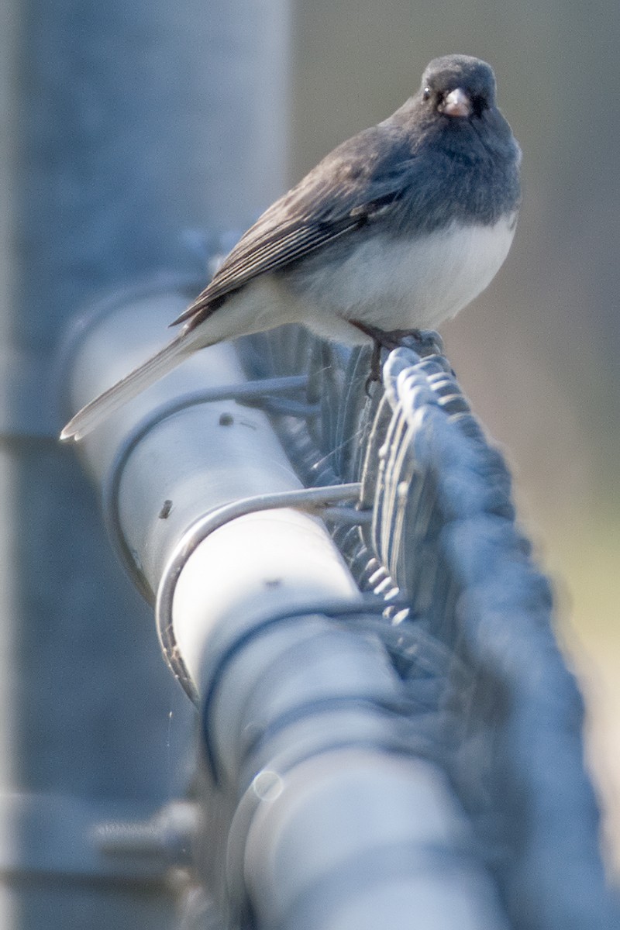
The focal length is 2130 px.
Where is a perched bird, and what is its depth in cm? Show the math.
Pixel: (366, 233)
Edge pixels: (65, 438), (511, 133)
Span in pixels = sqrt((511 - 65)^2 + (438 - 133)^2) = 540 px
Actual span: about 12.8 cm
Distance = focal length * actual span / span in pixels = 2130 * 12.8 / 540 = 50.5 cm
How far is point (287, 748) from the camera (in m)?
0.283
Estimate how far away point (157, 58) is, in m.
0.403
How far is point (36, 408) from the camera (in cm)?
41.5
